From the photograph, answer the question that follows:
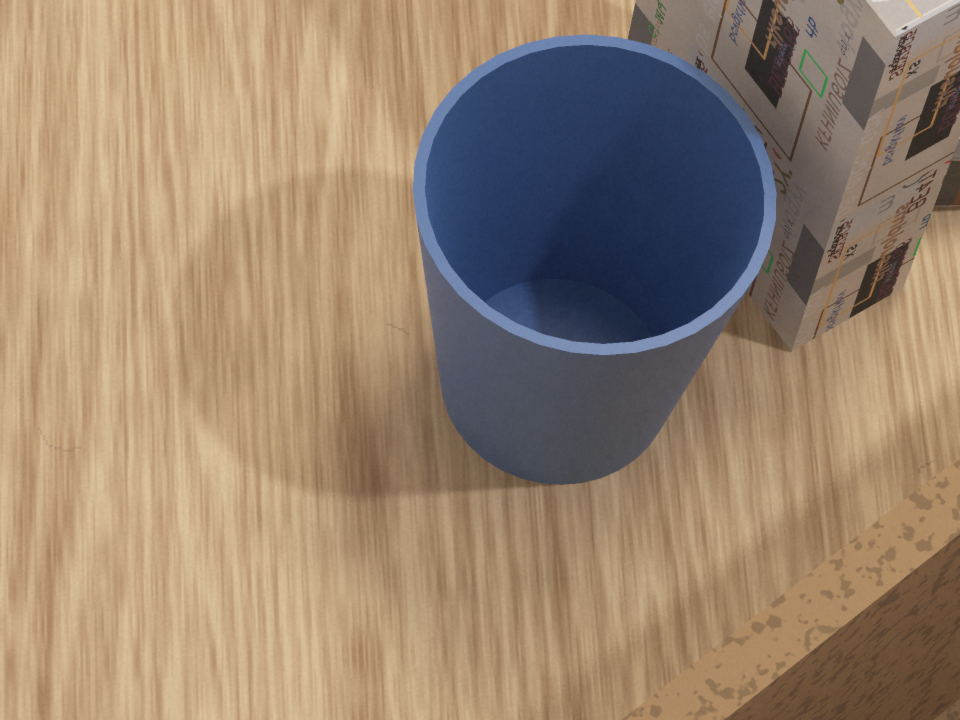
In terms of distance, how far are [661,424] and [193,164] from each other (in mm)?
152

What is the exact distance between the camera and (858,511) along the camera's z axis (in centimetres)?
101.5

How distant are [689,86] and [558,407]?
0.087 m

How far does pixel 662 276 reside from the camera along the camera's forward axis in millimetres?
1011

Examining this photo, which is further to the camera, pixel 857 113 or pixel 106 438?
pixel 106 438

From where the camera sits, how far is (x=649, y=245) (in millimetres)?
1007

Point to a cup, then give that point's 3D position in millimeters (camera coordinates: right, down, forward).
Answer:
(583, 246), at (28, -30, 1021)

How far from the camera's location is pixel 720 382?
3.375ft

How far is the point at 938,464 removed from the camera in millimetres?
1023

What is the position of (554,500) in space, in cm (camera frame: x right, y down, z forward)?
(2.0, 3.7, 101.0)

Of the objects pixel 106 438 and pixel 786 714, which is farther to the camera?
pixel 106 438

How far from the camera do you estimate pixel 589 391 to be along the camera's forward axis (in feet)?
3.078

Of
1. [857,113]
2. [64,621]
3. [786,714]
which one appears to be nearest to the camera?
[786,714]

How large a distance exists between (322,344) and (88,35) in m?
0.116

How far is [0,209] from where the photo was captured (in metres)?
1.036

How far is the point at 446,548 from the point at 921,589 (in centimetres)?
19.1

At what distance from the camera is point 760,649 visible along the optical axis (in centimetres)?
81.0

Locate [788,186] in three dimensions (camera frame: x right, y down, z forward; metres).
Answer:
(0.080, -0.045, 0.982)
